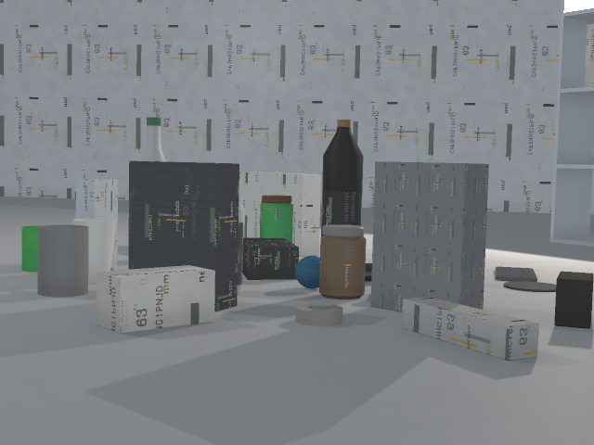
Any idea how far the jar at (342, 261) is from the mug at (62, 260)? The distance is about 0.43m.
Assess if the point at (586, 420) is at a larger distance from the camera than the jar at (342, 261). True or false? False.
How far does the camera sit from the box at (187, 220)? 1.17m or so.
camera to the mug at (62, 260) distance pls It's roughly 1.25m from the lens.
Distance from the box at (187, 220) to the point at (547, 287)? Close to 0.67m.
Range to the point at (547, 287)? Estimated at 1.45m.
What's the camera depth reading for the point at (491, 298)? 1.33m.
